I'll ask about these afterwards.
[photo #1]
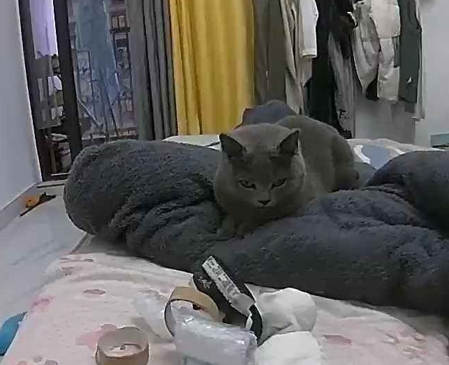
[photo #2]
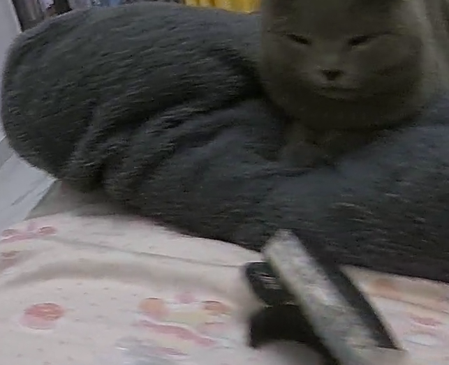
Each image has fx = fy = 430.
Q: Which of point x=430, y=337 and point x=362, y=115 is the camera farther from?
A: It would be point x=362, y=115.
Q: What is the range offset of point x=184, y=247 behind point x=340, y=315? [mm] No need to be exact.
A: I'd say 117 millimeters.
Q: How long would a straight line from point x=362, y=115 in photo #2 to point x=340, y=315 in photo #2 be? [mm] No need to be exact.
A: Approximately 156 millimeters.
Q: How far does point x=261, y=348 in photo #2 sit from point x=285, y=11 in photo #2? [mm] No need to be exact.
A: Estimated: 190 millimeters.
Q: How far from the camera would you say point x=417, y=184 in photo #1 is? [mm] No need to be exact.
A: 522 millimeters, roughly.
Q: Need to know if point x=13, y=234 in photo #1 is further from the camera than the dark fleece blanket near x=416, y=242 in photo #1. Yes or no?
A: yes
